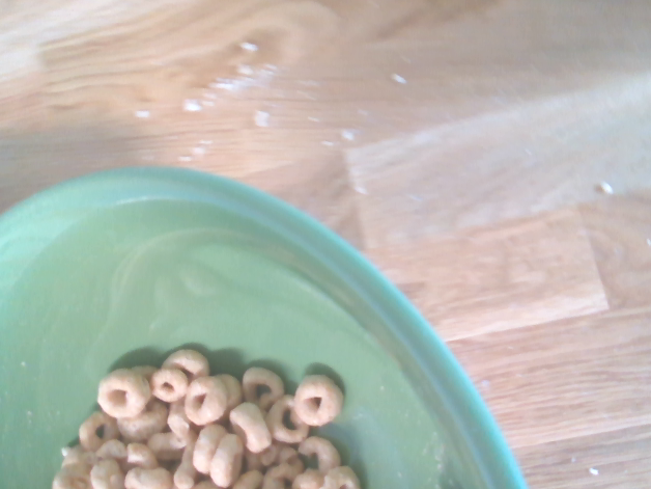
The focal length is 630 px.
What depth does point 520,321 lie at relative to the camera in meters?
0.277

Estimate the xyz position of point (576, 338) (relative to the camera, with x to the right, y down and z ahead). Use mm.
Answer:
(108, 41, 273)

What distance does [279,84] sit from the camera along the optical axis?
309mm

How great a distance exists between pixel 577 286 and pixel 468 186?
6.4 cm

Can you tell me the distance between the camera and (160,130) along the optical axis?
315 millimetres

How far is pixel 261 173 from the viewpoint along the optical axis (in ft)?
0.996

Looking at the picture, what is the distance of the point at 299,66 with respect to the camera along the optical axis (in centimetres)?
30.8

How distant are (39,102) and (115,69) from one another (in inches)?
1.71

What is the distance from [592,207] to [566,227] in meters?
0.014

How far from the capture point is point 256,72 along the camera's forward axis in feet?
1.022

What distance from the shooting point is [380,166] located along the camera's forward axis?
296 millimetres

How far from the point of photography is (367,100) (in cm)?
30.1

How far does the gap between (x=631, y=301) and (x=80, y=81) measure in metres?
0.284

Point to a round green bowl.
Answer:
(199, 276)

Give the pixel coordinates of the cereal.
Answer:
[208,418]

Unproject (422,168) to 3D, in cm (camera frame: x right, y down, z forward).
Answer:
(4.5, -3.5, 29.3)
